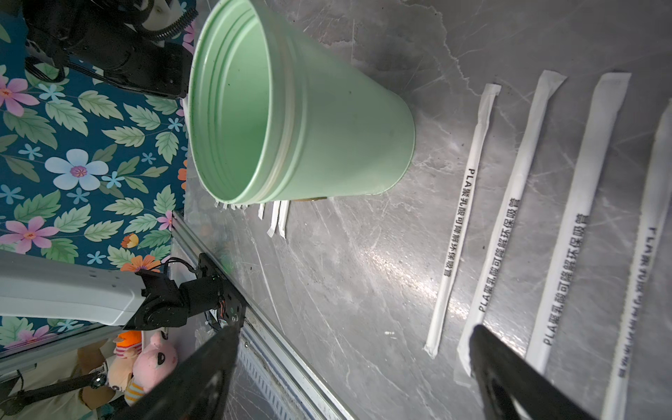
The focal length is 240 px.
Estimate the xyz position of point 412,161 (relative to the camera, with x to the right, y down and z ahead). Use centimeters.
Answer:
(6.4, -3.9, 22.9)

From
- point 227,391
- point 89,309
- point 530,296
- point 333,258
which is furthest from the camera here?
point 89,309

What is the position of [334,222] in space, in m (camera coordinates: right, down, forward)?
(-0.015, 0.021, 0.295)

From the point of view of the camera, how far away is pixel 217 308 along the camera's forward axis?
491mm

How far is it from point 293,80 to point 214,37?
0.260ft

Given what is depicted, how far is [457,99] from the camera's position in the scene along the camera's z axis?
0.20m

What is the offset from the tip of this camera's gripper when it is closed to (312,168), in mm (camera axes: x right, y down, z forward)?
(-20, -71, 45)

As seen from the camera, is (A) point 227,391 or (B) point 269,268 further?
(B) point 269,268

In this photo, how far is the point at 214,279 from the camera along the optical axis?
0.49 m

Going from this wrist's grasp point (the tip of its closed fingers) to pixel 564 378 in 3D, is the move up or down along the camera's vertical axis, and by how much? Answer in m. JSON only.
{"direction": "down", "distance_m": 0.065}

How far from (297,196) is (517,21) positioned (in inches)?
7.88

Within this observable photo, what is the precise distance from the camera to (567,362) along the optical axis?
6.51 inches

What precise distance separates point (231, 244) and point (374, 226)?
1.117 ft

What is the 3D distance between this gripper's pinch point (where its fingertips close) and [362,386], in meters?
0.24

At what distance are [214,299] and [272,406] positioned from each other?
8.43 inches

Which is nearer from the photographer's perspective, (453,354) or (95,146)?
(453,354)

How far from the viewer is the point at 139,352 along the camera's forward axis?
76.0 cm

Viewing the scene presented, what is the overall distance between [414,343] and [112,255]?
79.4 cm

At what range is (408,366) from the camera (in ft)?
0.79

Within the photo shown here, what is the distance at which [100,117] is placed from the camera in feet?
1.71

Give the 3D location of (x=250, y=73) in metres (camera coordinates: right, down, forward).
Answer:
(-0.070, -0.089, 0.170)

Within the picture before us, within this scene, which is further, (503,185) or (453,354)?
(453,354)

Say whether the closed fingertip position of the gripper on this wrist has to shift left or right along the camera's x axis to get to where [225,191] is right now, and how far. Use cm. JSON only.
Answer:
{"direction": "left", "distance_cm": 8.0}

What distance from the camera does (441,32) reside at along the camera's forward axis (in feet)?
0.68

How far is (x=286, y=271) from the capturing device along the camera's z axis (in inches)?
14.27

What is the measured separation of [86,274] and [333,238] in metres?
0.36

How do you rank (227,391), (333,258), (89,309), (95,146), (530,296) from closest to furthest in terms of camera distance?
1. (227,391)
2. (530,296)
3. (333,258)
4. (89,309)
5. (95,146)
